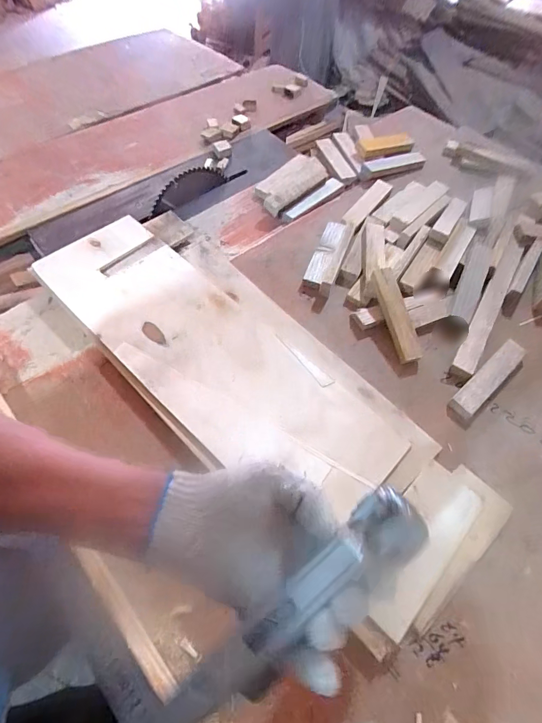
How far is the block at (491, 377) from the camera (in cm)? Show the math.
Opposite edges: (519, 345), (454, 417)
Real size ≈ 14.4 cm
Size in pixels = √((519 - 454)² + (417 - 345)²) = 97 px
Focal length ≈ 380 px
Depth = focal length × real size / size in pixels = 380 × 14.4 / 97 = 56.4 cm
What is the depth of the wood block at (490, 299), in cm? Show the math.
Opposite edges: (516, 238), (456, 380)
Real size ≈ 25.6 cm
Size in pixels = √((516 - 456)² + (380 - 238)²) = 154 px
Depth = focal length × real size / size in pixels = 380 × 25.6 / 154 = 63.2 cm
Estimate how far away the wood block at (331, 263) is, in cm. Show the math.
Opposite edges: (341, 222), (314, 290)
Real size ≈ 13.1 cm
Size in pixels = √((341 - 314)² + (290 - 222)²) = 73 px
Depth = focal length × real size / size in pixels = 380 × 13.1 / 73 = 68.2 cm
